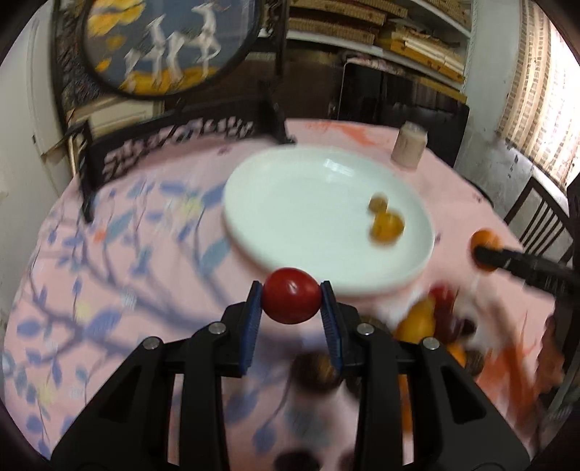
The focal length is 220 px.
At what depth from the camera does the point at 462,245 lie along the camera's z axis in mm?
262

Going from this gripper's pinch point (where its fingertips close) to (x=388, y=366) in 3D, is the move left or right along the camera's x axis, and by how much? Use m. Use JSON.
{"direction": "right", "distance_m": 0.031}

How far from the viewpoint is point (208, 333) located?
0.233 ft

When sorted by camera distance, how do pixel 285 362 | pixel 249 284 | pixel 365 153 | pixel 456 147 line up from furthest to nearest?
1. pixel 456 147
2. pixel 365 153
3. pixel 249 284
4. pixel 285 362

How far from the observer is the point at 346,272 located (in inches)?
8.21

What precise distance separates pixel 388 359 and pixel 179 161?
39.5cm

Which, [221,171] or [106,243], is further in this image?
[221,171]

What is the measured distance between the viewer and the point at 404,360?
61 mm

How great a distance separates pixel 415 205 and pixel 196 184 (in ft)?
1.008

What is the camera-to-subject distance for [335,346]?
0.071 meters

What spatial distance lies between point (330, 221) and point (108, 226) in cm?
29.2

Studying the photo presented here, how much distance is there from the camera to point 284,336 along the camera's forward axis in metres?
0.165

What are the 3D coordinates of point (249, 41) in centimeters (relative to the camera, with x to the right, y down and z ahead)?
(-6.9, -32.5, 27.8)

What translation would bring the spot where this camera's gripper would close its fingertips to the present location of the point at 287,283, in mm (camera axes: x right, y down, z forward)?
(-1, -9, -25)

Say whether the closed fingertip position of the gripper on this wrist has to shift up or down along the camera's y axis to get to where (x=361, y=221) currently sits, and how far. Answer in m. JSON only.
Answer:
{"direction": "up", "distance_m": 0.046}

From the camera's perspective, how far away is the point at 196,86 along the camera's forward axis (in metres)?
0.281

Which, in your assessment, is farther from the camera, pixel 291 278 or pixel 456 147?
pixel 456 147

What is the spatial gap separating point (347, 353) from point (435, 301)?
0.572ft

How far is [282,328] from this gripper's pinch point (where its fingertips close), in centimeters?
6.1

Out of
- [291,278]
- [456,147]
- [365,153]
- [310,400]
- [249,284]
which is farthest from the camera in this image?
[456,147]

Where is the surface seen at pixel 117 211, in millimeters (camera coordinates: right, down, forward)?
(-241, -26, 243)

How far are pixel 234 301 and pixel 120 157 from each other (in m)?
0.307

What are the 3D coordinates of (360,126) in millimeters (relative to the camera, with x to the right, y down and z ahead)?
(204, -301, 573)

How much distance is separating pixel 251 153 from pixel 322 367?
13.74 inches

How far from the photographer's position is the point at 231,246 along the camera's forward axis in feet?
0.727

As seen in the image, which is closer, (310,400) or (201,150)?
(310,400)

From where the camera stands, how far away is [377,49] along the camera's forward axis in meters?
0.833
